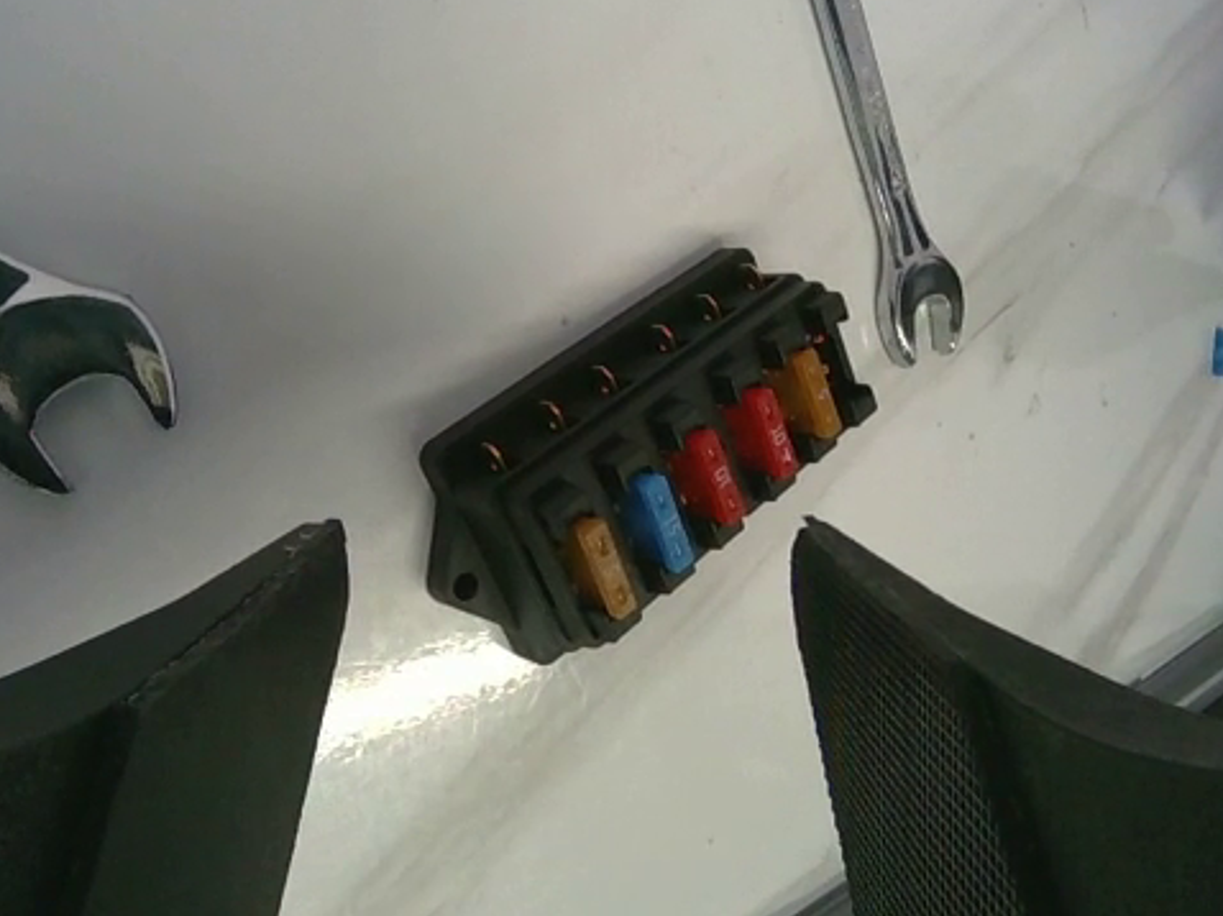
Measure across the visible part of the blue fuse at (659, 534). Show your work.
Actual span: about 2.0 cm
Edges: (638, 474), (673, 573)
Span in pixels = sqrt((673 - 638)^2 + (573 - 474)^2) = 105 px
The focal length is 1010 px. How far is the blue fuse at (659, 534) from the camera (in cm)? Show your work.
Distance from the camera = focal length * actual span / span in pixels = 1010 * 2.0 / 105 = 19.2 cm
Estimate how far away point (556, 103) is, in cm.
20.8
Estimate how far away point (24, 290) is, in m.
0.149
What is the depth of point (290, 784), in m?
0.124
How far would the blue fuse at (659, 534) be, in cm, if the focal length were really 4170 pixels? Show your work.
Distance from the camera = focal length * actual span / span in pixels = 4170 * 2.0 / 105 = 79.4 cm
